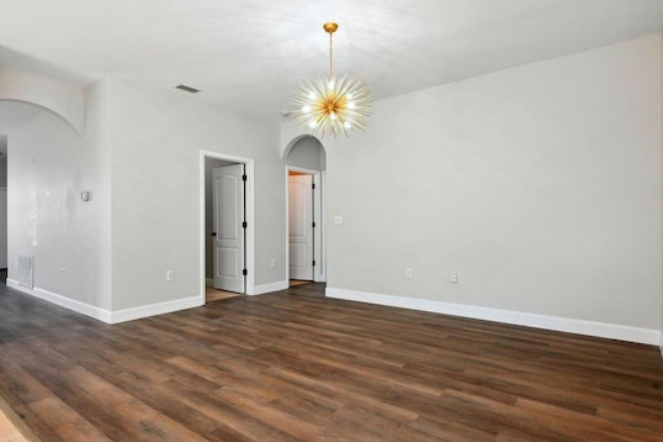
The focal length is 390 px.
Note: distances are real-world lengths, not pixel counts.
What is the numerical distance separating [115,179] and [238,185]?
2065mm

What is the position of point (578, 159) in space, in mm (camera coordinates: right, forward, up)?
(2507, 4024, 615)

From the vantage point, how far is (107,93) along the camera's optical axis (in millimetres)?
4555

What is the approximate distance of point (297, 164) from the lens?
713 centimetres

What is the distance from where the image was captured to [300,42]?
370 cm

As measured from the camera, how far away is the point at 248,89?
4.99m

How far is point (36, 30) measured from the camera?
3.47m

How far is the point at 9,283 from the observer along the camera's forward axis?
697cm

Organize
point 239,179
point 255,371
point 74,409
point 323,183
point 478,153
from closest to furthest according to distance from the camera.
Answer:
point 74,409
point 255,371
point 478,153
point 239,179
point 323,183

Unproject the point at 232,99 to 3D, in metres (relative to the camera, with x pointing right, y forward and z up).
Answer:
(-1.36, 5.37, 1.65)

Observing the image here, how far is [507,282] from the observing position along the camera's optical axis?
4.43m

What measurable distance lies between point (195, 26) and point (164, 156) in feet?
6.80

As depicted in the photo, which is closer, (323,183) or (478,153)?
(478,153)

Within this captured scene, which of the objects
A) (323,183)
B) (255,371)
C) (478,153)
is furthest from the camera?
(323,183)

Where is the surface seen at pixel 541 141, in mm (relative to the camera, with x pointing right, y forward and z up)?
(2243, 4237, 845)

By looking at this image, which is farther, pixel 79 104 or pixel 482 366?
pixel 79 104

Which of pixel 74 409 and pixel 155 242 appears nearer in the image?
pixel 74 409

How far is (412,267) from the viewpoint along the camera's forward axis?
16.9 feet

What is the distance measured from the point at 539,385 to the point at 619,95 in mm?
2910

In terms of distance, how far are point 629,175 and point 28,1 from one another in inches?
211

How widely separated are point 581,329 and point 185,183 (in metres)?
4.98

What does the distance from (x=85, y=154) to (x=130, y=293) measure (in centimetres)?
186

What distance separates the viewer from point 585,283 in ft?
13.0
